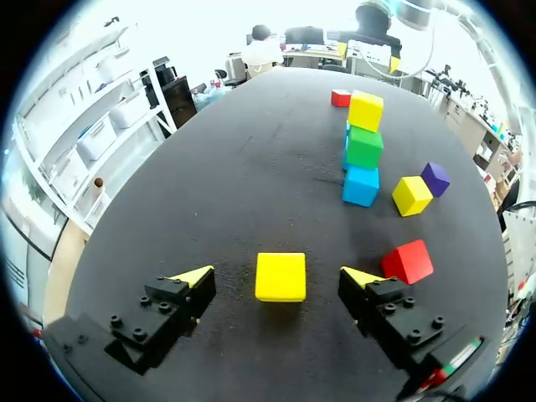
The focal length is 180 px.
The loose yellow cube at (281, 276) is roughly 3.1 centimeters across.
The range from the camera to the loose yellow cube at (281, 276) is 10.3 centimeters.
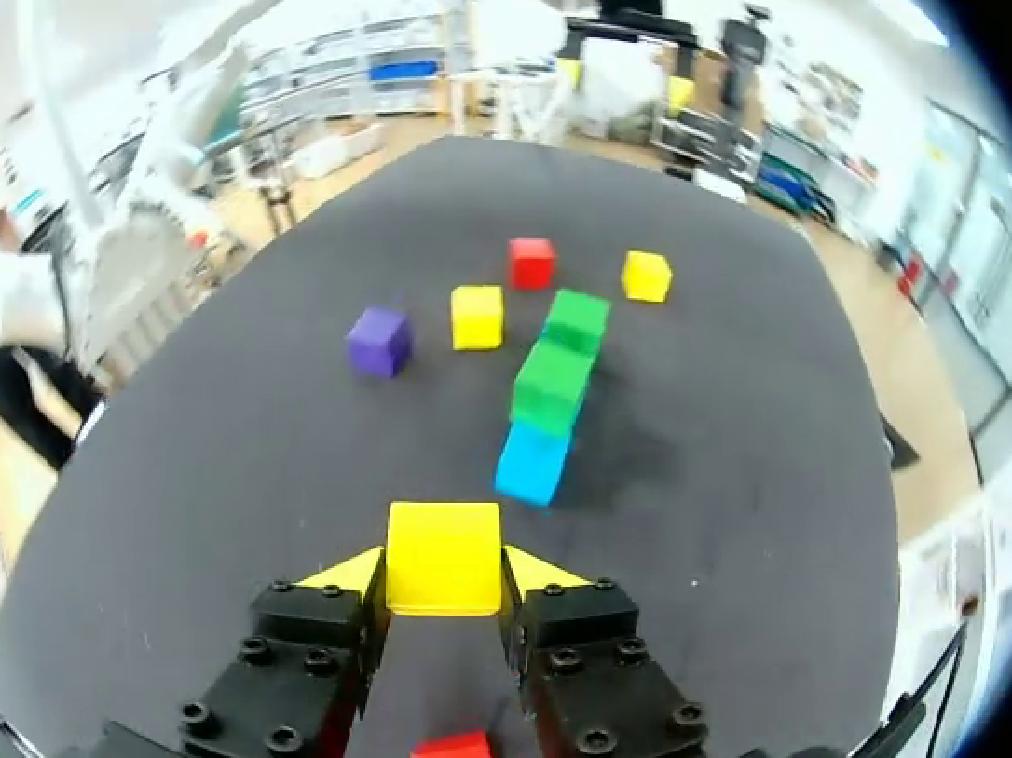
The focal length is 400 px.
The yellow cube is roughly 3.1 centimeters across.
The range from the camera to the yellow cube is 10.0 centimeters.
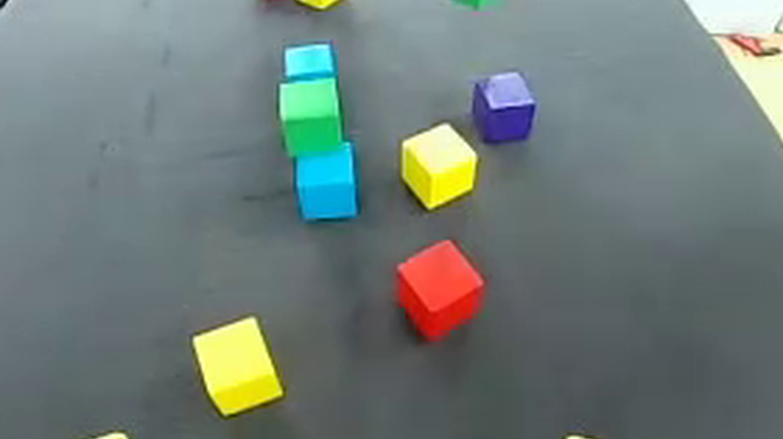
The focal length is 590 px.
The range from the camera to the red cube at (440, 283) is 26.9 centimeters.
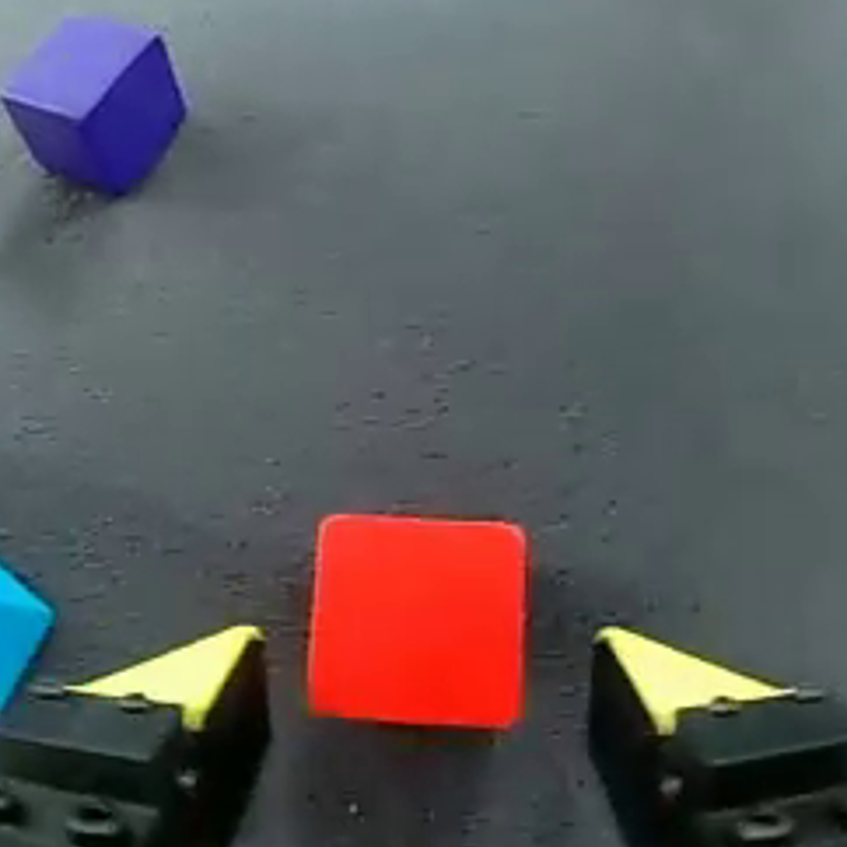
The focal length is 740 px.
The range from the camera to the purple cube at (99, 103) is 14.4 centimeters.
